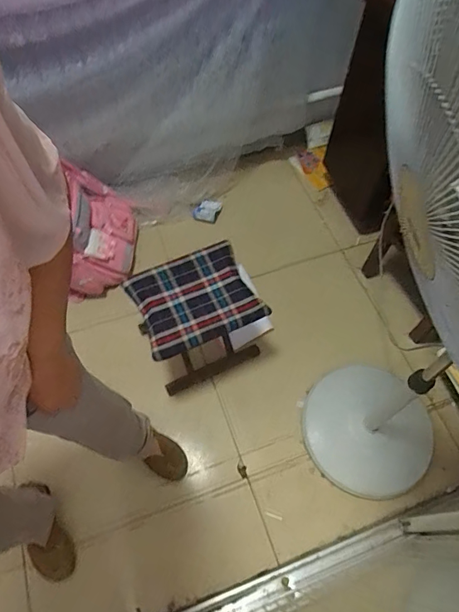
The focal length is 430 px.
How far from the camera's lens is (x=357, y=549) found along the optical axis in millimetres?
1091

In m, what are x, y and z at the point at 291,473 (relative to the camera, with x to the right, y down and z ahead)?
(0.175, 0.471, 1.206)

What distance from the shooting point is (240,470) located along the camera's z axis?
3.970ft

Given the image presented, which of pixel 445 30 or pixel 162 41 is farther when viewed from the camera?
pixel 162 41

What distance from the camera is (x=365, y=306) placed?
1457 millimetres

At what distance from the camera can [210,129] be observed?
4.955 feet

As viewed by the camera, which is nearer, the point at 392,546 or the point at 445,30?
the point at 445,30

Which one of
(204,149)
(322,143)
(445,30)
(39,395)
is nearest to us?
(445,30)

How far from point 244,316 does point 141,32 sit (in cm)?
77.1

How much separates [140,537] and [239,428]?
38.8 cm

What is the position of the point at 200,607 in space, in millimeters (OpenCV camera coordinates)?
(-70, 736, 1045)

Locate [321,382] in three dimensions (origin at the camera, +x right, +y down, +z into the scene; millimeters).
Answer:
(277, 230, 1296)

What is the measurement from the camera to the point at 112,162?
1.424 meters

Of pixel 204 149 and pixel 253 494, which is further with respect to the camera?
pixel 204 149

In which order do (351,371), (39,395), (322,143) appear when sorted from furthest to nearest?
(322,143), (351,371), (39,395)

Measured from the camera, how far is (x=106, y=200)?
1.469 metres

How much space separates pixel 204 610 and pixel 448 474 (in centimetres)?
73.0

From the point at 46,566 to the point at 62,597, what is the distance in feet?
0.274

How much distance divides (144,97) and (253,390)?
931mm

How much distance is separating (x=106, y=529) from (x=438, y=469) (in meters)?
0.910

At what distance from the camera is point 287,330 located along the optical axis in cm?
138.1

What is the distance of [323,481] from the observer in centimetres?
119.6

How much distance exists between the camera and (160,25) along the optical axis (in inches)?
42.82
